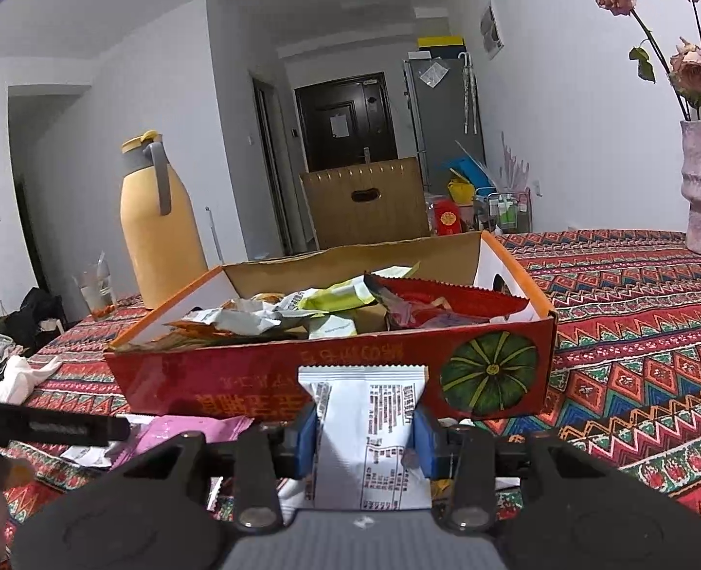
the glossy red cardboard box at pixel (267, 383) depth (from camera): 21.4 cm
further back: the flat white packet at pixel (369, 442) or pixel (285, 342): pixel (285, 342)
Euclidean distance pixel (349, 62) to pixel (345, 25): 57.6 cm
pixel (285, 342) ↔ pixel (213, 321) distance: 8.0 cm
